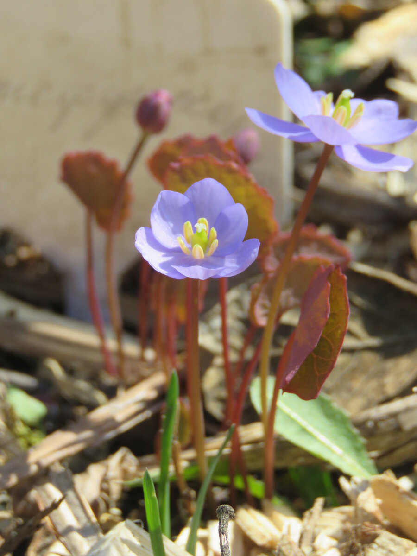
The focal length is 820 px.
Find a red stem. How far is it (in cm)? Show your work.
Pixel: (110, 256)
Edge pixels: (120, 375), (144, 133)
Size in pixels = √((144 − 120)² + (375 − 133)²) = 243 px
Actual size ≈ 7.8 cm
Depth = focal length × actual size / size in pixels = 820 × 7.8 / 243 = 26.3 cm
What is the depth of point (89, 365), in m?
0.290
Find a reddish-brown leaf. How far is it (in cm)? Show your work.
Pixel: (325, 342)
Edge pixels: (305, 399), (344, 275)
Size in pixels = √((344 − 305)² + (399 − 275)²) = 130 px
Actual size ≈ 2.9 cm
Depth = focal length × actual size / size in pixels = 820 × 2.9 / 130 = 18.3 cm
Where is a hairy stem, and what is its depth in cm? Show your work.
Pixel: (283, 275)
Edge pixels: (266, 433), (325, 144)
Size in pixels = √((325 − 266)² + (433 − 144)²) = 295 px
Actual size ≈ 6.8 cm
Depth = focal length × actual size / size in pixels = 820 × 6.8 / 295 = 18.9 cm
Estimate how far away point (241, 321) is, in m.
0.270
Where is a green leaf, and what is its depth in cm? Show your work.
Pixel: (167, 452)
Edge pixels: (163, 532), (174, 370)
Size in pixels = √((174 − 163)² + (532 − 370)²) = 162 px
Actual size ≈ 3.7 cm
Depth = focal length × actual size / size in pixels = 820 × 3.7 / 162 = 18.7 cm
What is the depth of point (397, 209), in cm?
33.6
